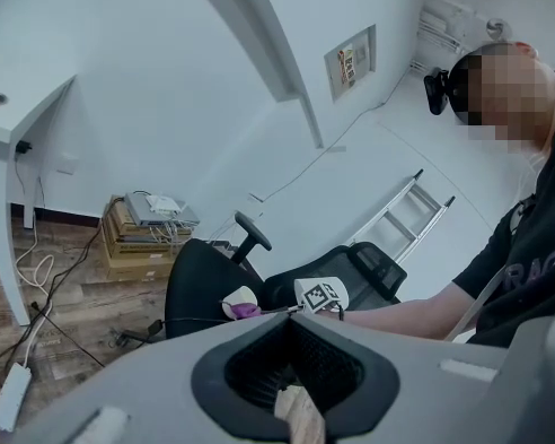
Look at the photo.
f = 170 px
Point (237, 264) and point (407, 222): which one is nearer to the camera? point (237, 264)
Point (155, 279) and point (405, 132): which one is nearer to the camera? point (155, 279)
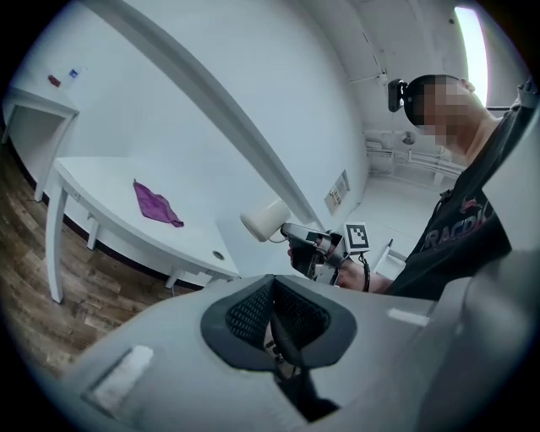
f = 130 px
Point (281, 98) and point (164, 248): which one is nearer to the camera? point (164, 248)
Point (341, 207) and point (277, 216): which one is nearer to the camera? point (277, 216)
